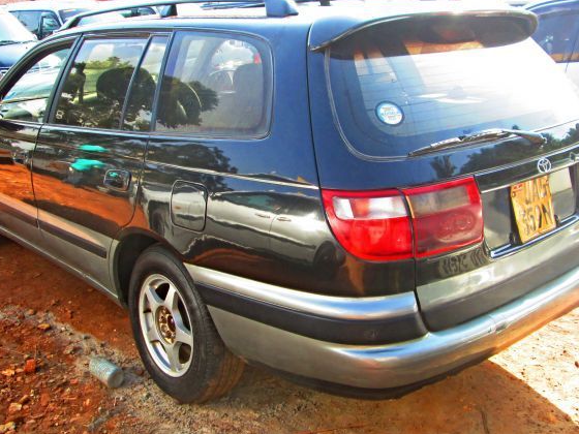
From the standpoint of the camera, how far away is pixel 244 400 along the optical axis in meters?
3.17

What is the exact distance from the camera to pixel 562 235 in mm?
2796

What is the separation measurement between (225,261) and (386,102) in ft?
2.83

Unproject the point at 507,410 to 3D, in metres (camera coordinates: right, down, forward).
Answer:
(0.99, 0.89, 3.03)

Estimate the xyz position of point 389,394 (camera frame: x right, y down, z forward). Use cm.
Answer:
(36, 64, 240)

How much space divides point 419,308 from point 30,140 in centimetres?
261

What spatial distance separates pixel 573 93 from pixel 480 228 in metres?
1.13

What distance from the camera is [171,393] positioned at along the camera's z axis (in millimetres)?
3115

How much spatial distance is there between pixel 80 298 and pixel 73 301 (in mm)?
58

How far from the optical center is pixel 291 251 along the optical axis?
2.37 metres

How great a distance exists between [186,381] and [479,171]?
5.20ft

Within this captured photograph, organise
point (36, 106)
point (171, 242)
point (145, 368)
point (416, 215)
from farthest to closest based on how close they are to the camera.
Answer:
point (36, 106)
point (145, 368)
point (171, 242)
point (416, 215)

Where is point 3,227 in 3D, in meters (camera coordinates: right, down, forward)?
(-1.93, 0.07, 4.45)

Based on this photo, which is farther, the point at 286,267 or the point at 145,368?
the point at 145,368

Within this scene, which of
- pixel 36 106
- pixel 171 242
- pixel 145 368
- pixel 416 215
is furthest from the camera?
pixel 36 106

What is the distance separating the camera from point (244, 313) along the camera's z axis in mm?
2564

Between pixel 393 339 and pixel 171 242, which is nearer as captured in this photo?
pixel 393 339

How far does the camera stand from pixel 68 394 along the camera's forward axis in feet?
10.7

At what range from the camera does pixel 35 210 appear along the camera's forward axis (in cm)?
391

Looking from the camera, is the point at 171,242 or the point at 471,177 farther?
the point at 171,242

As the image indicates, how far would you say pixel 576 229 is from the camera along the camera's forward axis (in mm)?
2877

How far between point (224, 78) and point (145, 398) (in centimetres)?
159

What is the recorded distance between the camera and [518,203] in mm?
2558
